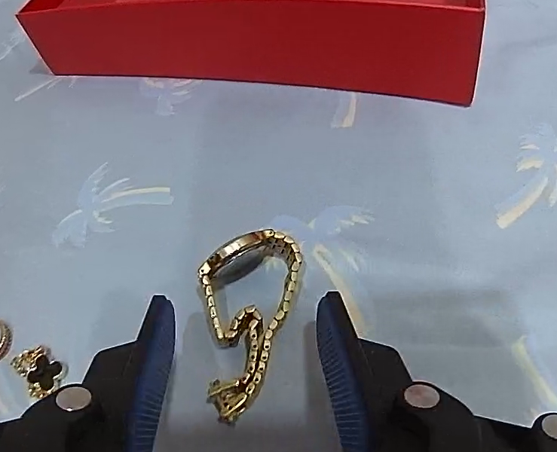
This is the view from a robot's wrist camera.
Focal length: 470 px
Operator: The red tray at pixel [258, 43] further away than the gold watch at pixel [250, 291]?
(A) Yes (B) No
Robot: (A)
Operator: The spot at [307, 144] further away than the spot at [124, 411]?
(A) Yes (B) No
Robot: (A)
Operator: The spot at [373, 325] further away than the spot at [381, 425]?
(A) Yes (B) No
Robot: (A)
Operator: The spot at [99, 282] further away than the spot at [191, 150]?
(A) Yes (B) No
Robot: (B)
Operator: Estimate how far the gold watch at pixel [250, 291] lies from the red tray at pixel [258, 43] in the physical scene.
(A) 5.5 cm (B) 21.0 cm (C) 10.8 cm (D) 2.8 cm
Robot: (C)
